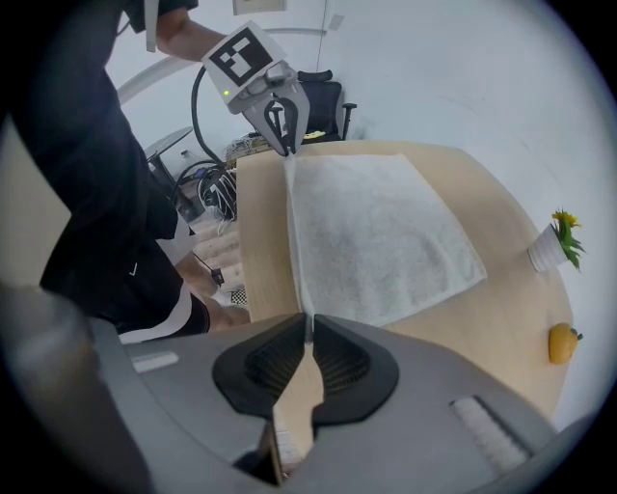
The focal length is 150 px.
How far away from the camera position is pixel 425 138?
0.625 metres

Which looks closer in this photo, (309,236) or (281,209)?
(309,236)

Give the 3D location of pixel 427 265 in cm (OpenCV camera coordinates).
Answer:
(14.1, 2.6, 14.8)

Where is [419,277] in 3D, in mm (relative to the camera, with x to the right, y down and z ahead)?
(123, 38, 141)

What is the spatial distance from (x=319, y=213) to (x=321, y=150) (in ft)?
0.664

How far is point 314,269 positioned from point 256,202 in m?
0.134

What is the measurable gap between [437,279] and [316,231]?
0.158 m

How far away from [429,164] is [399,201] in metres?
0.236

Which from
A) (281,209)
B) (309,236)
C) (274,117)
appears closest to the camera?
(309,236)

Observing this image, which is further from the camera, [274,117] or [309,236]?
[274,117]

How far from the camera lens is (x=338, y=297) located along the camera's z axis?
5.24 inches

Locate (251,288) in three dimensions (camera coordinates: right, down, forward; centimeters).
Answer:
(-6.2, 4.6, 14.0)

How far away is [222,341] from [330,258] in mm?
121

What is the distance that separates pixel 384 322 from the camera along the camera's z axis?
0.393 feet

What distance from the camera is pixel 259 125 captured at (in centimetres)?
17.8

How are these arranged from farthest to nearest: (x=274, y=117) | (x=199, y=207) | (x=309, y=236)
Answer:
(x=199, y=207) > (x=274, y=117) > (x=309, y=236)

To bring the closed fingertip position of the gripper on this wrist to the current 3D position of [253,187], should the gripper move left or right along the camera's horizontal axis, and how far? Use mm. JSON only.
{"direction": "left", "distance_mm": 90}

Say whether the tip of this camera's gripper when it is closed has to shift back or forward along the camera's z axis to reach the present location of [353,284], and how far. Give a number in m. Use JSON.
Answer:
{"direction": "forward", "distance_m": 0.033}

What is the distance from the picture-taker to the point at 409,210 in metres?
0.195

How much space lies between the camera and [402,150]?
320 mm

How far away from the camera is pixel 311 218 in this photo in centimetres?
18.4

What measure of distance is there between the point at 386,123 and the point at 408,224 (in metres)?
1.186

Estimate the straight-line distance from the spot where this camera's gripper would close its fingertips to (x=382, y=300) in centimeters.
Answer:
8.0

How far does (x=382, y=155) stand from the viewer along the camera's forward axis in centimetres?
29.0

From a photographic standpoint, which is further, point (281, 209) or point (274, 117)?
point (274, 117)

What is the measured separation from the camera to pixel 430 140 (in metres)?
0.603

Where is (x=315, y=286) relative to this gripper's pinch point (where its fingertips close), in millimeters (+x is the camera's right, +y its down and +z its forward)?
(11, -12, 33)
